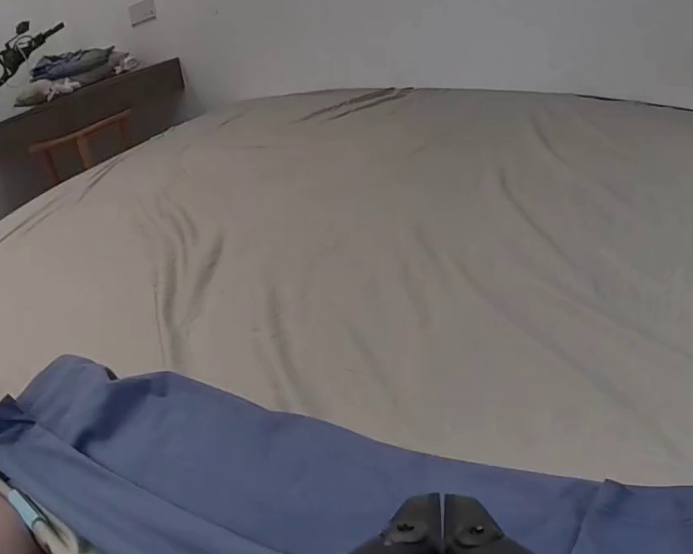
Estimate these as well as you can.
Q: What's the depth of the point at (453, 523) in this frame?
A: about 3.3 in
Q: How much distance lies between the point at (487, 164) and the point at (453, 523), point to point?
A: about 29.2 in
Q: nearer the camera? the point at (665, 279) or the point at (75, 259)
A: the point at (665, 279)
